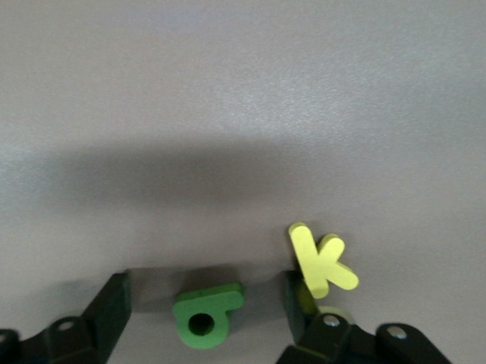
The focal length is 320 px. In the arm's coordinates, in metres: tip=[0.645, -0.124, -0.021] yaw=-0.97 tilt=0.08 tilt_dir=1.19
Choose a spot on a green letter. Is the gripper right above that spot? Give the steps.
Green letter: pixel (206, 315)
Where the gripper would land: (207, 282)
Gap right in the picture ≈ 0.000 m
Gap up in the picture ≈ -0.010 m
Picture right, in the arm's axes = (cos(yaw), sin(yaw)) = (cos(-0.97), sin(-0.97)) = (0.565, -0.825)
Picture up, in the arm's axes = (-sin(yaw), cos(yaw)) = (0.825, 0.565)
Move = gap right × picture right + gap up × picture up = 0.000 × (0.565, -0.825) + (-0.010) × (0.825, 0.565) = (-0.008, -0.006) m
New position = tip + move = (0.645, -0.124) + (-0.008, -0.006) = (0.637, -0.130) m
Distance to move = √((-0.008)² + (-0.006)²) = 0.010 m
Lined up (within 0.02 m)? 0.010 < 0.02, so yes
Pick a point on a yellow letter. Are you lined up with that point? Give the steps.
Yellow letter: pixel (323, 262)
Where the gripper would land: (207, 282)
Gap right in the picture ≈ 0.053 m
Gap up in the picture ≈ 0.018 m
Picture right, in the arm's axes = (cos(yaw), sin(yaw)) = (cos(-0.97), sin(-0.97)) = (0.565, -0.825)
Picture up, in the arm's axes = (-sin(yaw), cos(yaw)) = (0.825, 0.565)
Move = gap right × picture right + gap up × picture up = 0.053 × (0.565, -0.825) + 0.018 × (0.825, 0.565) = (0.045, -0.034) m
New position = tip + move = (0.645, -0.124) + (0.045, -0.034) = (0.690, -0.158) m
Distance to move = √(0.045² + (-0.034)²) = 0.056 m
Lined up (within 0.02 m)? 0.056 ≥ 0.02, so no
